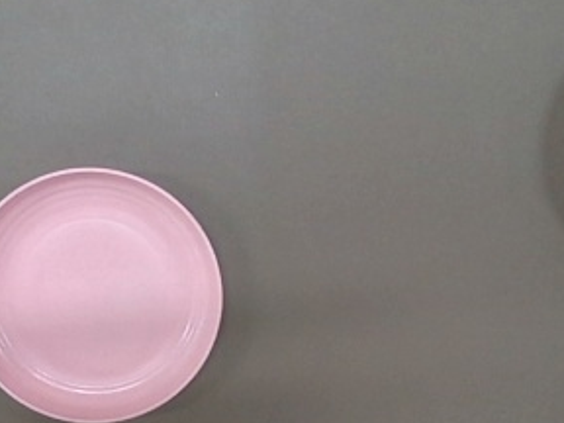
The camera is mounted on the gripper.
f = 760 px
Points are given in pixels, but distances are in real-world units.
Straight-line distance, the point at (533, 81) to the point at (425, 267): sixteen centimetres.
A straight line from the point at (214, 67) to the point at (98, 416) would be twenty-eight centimetres long.
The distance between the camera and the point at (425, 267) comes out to sixty-three centimetres.
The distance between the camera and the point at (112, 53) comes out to fifty-seven centimetres.
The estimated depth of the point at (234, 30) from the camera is fifty-eight centimetres.
